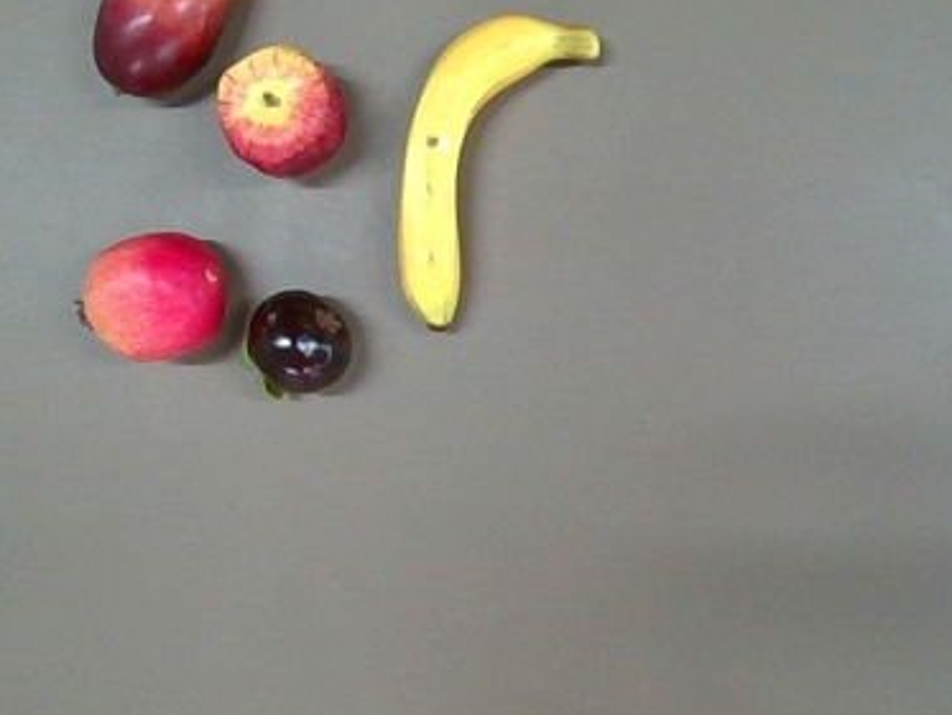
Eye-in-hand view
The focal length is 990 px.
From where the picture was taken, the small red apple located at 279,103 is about fifty-four centimetres away.
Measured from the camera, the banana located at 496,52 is fifty-five centimetres away.
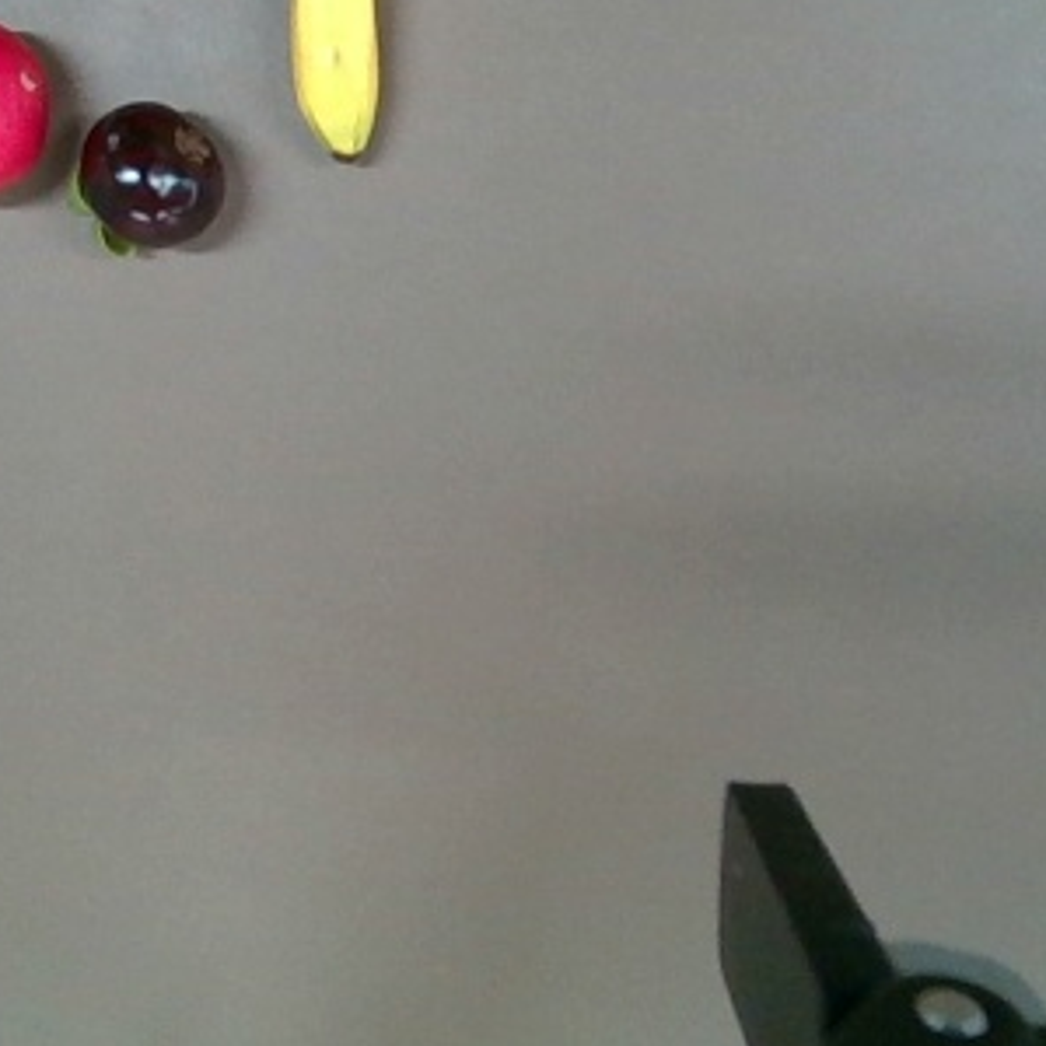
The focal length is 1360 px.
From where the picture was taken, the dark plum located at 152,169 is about fifty-five centimetres away.
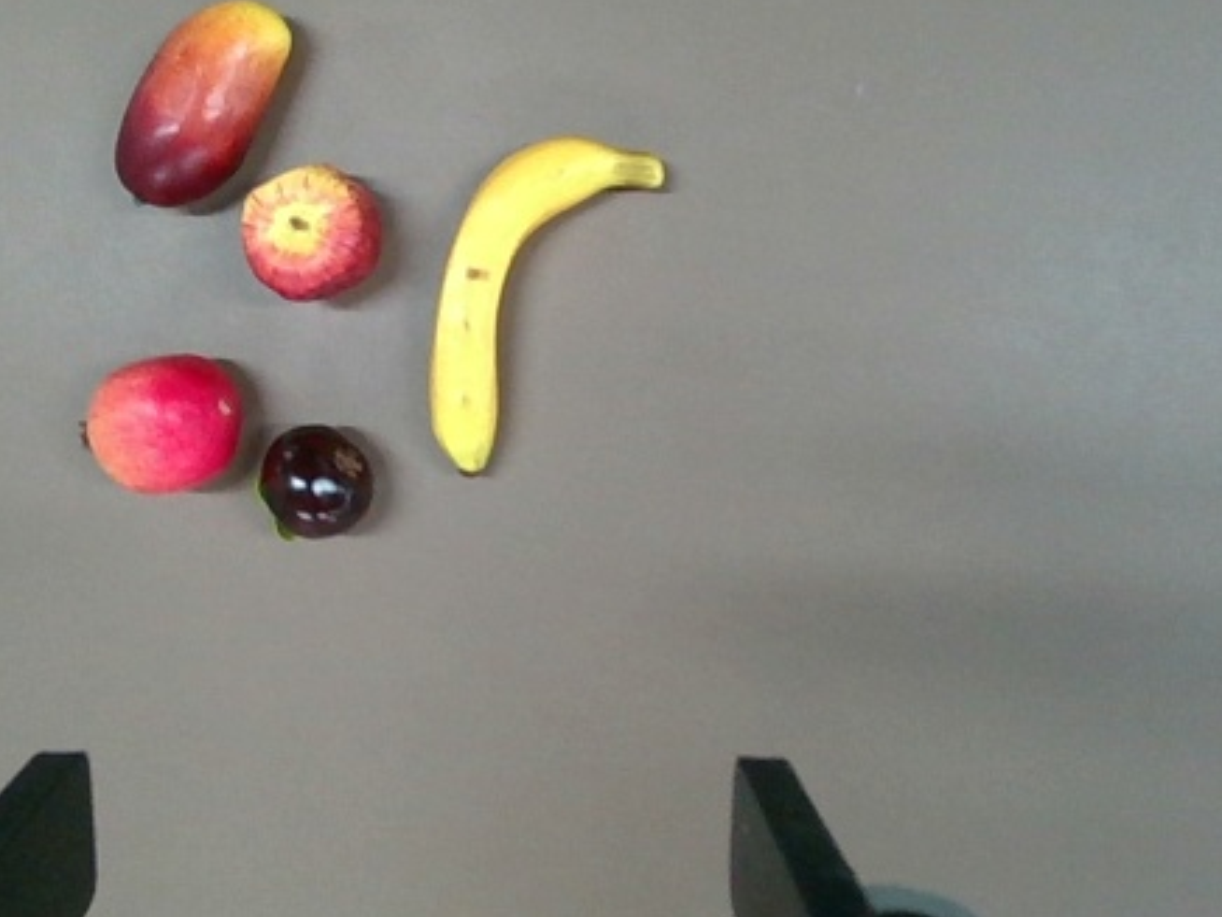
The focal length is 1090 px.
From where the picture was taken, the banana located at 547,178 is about fifty-five centimetres away.
